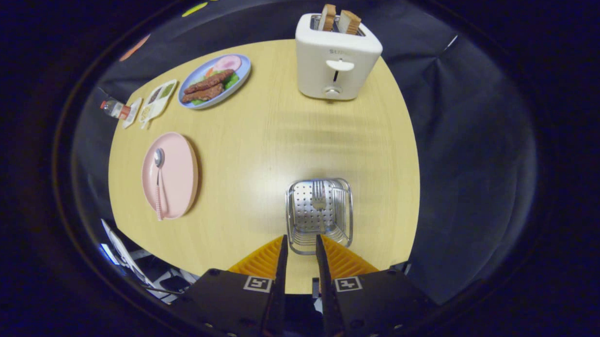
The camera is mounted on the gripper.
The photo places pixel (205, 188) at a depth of 278 mm.
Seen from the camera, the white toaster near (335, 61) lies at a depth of 165 mm.
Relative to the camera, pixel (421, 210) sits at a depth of 599 mm.
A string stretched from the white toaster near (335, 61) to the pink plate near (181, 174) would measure 381 mm.
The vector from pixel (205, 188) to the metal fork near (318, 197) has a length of 229 mm.
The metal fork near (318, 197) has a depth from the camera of 261 mm.
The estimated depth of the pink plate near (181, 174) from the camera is 274 mm.
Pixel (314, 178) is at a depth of 264 mm.
